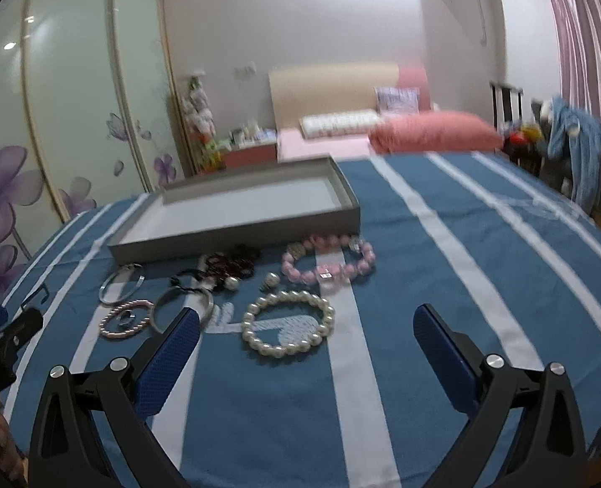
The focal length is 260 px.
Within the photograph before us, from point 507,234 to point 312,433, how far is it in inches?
11.56

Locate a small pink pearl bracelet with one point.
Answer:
(125, 322)

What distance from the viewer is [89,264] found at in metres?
0.307

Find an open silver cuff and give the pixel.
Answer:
(181, 301)

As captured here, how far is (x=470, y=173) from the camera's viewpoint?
0.388 m

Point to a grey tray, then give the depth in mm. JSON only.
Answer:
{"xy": [240, 237], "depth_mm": 277}

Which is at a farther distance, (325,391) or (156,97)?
(156,97)

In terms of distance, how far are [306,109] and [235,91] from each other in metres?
0.677

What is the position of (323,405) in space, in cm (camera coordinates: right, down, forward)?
(1.4, 10.1, 13.8)

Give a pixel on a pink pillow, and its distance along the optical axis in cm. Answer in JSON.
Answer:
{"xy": [433, 134], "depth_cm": 108.0}

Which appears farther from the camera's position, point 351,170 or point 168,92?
point 168,92

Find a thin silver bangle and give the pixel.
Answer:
[121, 285]

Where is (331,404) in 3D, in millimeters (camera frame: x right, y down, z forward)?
(18, 100, 138)

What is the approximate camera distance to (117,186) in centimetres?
122.4

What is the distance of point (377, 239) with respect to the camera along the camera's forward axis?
268 mm

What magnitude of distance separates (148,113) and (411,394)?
2.113 m

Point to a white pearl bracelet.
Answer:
(287,322)

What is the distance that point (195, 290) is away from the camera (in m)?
0.238

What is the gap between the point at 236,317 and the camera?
0.681ft

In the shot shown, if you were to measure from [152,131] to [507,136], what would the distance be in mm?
2921

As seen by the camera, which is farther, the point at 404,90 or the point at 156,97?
the point at 404,90

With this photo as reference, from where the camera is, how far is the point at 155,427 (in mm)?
125

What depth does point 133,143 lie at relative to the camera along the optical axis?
4.448ft
